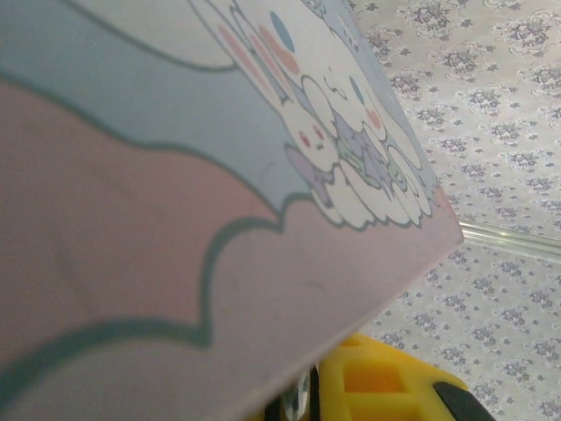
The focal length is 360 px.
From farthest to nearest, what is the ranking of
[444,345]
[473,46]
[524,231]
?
1. [524,231]
2. [444,345]
3. [473,46]

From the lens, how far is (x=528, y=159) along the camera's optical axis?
66.4cm

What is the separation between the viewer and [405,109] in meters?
0.64

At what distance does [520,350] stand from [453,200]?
1.165ft

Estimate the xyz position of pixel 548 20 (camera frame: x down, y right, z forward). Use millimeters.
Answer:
(-247, 349, 457)

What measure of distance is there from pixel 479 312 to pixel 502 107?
1.521ft

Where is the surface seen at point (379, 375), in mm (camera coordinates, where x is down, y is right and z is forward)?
(31, 18, 66)

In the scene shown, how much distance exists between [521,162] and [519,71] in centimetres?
21.8

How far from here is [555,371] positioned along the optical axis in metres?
0.75

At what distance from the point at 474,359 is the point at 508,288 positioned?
0.20m

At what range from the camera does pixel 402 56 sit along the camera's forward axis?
1.792 ft

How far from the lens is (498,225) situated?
2.813ft

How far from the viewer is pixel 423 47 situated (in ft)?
1.73

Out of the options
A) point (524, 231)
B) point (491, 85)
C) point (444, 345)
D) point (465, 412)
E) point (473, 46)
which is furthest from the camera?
point (524, 231)

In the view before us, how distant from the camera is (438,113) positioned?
2.053 ft

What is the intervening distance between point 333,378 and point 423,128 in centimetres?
67.4

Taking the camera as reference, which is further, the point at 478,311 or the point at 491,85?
the point at 478,311

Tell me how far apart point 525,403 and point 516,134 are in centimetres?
54.3

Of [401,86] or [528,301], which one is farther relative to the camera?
[528,301]

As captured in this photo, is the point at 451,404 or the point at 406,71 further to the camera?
the point at 406,71

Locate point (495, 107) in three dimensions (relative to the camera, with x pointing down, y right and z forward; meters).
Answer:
(-0.171, 0.359, 0.587)

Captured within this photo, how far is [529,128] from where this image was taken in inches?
23.86

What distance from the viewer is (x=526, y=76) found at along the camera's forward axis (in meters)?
0.53
